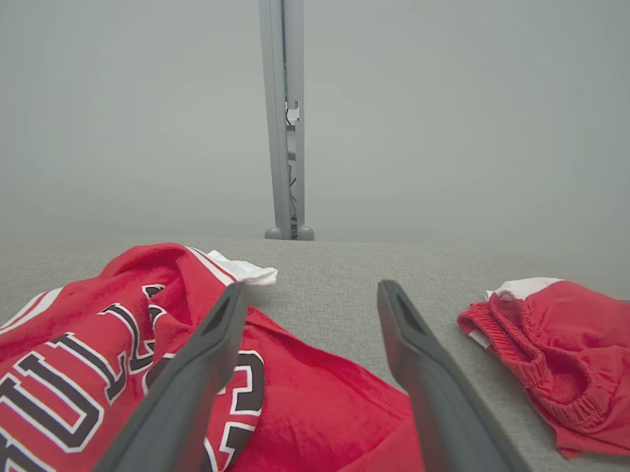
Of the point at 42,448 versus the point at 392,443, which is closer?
the point at 42,448

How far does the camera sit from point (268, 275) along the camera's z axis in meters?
0.288

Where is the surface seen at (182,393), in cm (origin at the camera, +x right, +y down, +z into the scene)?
(-2.7, 3.1, 6.2)

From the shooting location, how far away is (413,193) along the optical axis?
0.701 m

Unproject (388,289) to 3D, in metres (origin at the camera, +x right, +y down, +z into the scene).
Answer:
(0.022, 0.016, 0.097)

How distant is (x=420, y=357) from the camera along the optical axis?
75 mm

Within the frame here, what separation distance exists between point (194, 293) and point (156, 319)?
0.107 ft

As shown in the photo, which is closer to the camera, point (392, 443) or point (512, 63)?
point (392, 443)

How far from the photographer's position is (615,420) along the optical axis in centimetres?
18.2

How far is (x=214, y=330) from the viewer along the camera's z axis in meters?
0.080

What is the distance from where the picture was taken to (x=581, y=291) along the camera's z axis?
271 millimetres

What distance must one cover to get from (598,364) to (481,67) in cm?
53.9

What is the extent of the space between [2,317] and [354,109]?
1.944ft

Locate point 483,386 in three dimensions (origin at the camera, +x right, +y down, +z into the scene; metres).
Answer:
(0.124, 0.111, 0.231)

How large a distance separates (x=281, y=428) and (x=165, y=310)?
0.106 meters

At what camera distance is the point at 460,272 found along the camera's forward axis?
1.234ft

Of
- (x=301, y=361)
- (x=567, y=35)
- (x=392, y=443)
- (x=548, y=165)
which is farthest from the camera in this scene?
(x=548, y=165)

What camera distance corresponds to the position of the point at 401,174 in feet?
2.241

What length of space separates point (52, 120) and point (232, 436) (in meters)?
0.771

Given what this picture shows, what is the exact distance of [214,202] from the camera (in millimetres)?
723

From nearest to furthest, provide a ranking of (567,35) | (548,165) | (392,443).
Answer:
(392,443) < (567,35) < (548,165)

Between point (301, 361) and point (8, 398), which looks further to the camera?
point (301, 361)

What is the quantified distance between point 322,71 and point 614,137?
0.565 metres
